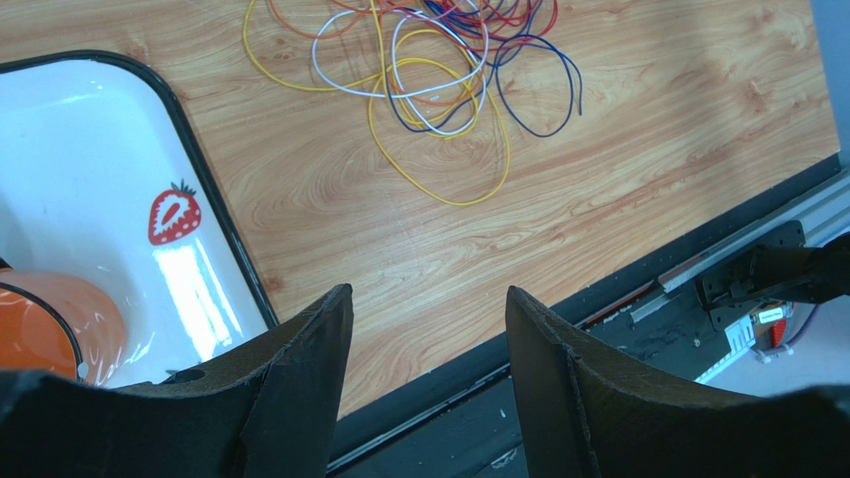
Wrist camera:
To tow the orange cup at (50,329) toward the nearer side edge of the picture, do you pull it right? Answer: no
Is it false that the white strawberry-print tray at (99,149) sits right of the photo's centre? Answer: yes
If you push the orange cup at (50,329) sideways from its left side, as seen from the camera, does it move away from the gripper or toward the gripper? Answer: toward the gripper
